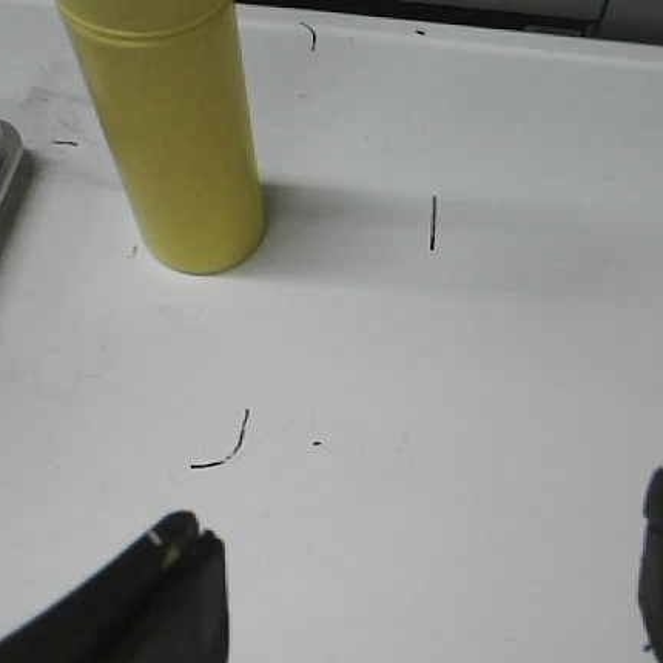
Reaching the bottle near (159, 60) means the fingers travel 95 mm to the left, 72 mm up and 194 mm forward.
